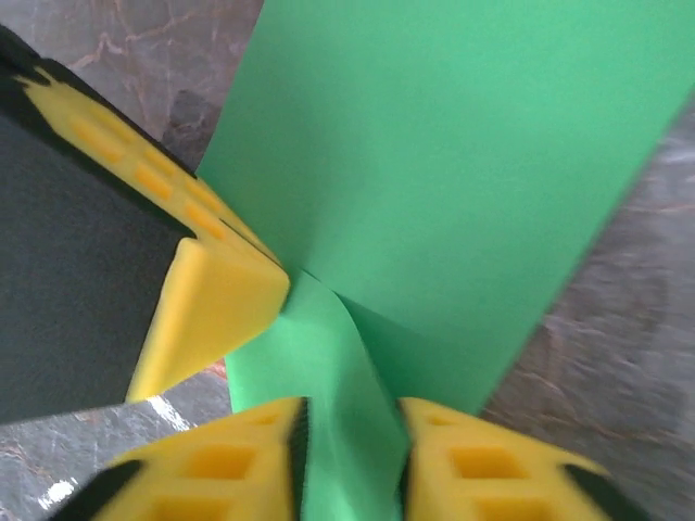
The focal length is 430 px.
am I lined up on the green paper located at x=312, y=355 to within 0.9 inches

yes

